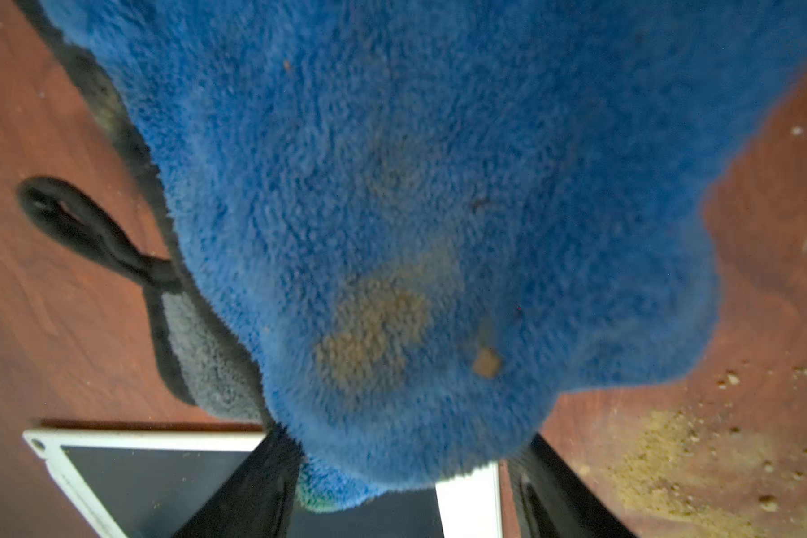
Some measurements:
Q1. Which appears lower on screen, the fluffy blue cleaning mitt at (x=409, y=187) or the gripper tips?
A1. The gripper tips.

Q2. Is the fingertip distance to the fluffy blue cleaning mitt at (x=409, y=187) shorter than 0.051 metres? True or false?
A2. False.

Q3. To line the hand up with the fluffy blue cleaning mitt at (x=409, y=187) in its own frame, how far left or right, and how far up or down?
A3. 0.001 metres to the left and 0.071 metres up.

